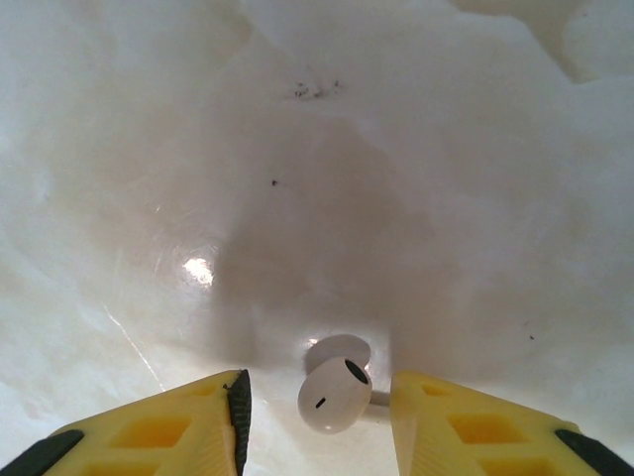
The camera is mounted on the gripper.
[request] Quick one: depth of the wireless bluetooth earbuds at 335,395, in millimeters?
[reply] I'd say 91 mm.
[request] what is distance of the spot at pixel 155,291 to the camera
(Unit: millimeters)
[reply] About 97 mm from the camera.
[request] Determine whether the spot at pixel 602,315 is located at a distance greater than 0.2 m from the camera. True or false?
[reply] False
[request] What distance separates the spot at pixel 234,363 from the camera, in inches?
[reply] It's roughly 4.0 in from the lens.
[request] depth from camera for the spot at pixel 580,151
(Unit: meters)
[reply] It's 0.079 m away.
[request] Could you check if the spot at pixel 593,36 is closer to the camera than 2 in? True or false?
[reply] False
